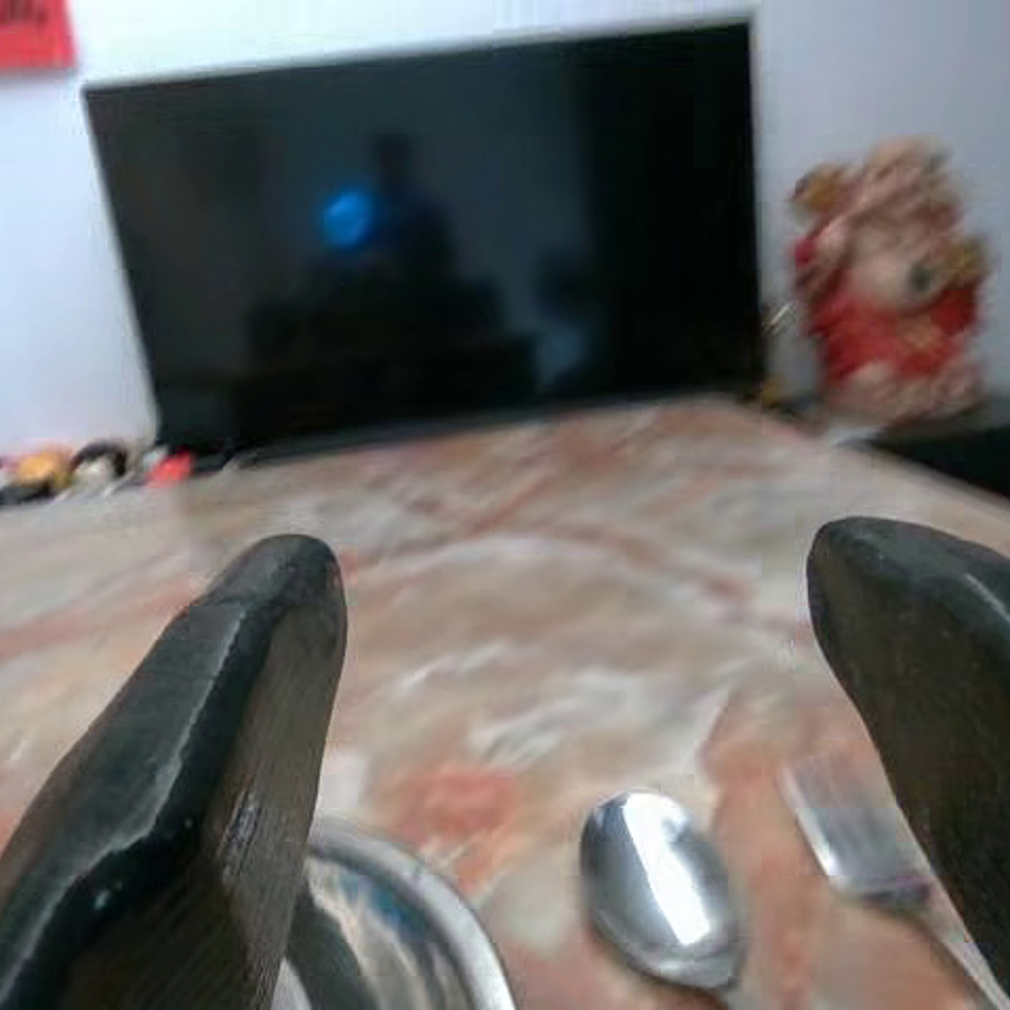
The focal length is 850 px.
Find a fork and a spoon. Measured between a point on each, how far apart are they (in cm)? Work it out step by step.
Fork: pixel (872, 844), depth ≈ 25.5 cm
Spoon: pixel (661, 886), depth ≈ 22.6 cm
Gap in the image plane ≈ 7.0 cm
Depth gap = 25.5 - 22.6 = 2.9 cm
Straight-line distance = √(gap in the image plane² + depth gap²) = √(7.0² + 2.9²) = 7.6 cm
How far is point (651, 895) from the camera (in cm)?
22.5
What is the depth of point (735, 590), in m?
0.447
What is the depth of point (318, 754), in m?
0.093
